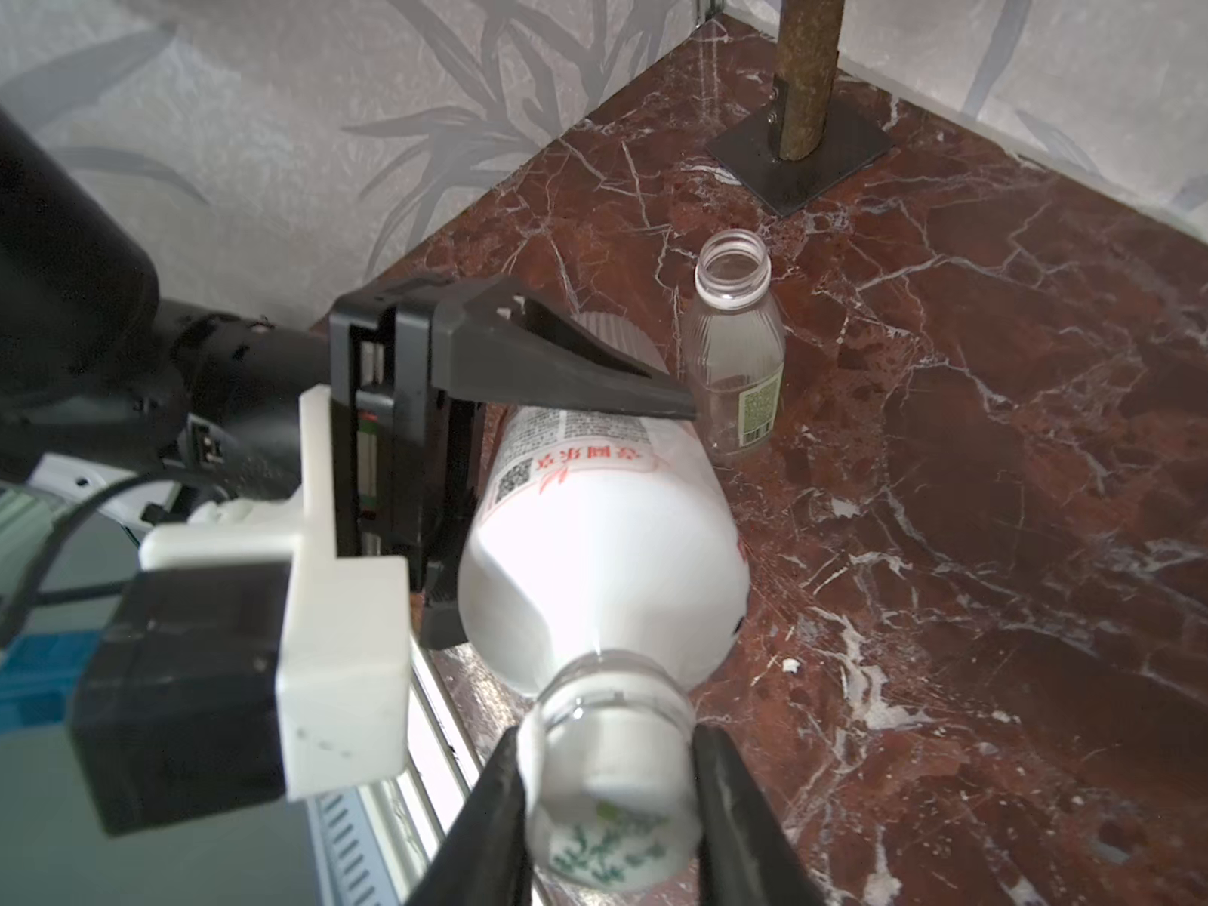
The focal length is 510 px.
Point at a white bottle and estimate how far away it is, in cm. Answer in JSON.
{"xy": [605, 564], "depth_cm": 11.1}
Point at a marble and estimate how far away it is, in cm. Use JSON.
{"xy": [1043, 501], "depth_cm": 37.5}
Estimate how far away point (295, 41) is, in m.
0.502
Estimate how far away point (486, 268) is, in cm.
59.0
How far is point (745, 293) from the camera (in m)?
0.273
